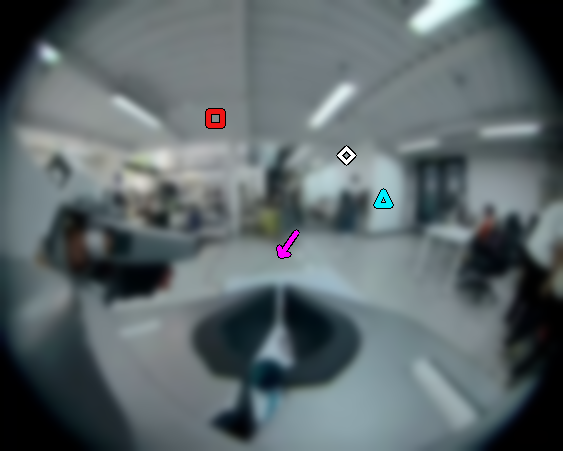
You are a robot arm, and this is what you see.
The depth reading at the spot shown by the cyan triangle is 3.23 m.
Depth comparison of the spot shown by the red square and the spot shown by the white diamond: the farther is the spot shown by the white diamond.
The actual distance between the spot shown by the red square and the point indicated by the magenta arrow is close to 3.31 m.
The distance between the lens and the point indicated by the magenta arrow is 2.48 m.
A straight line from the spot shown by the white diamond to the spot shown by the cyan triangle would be 1.90 m long.
